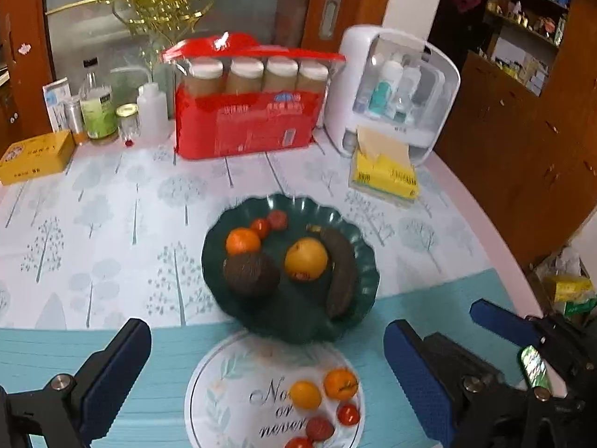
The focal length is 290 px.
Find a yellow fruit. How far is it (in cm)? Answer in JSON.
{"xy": [305, 261], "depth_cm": 35.1}
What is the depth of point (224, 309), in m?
0.322
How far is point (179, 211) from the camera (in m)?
0.441
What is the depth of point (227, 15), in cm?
48.7
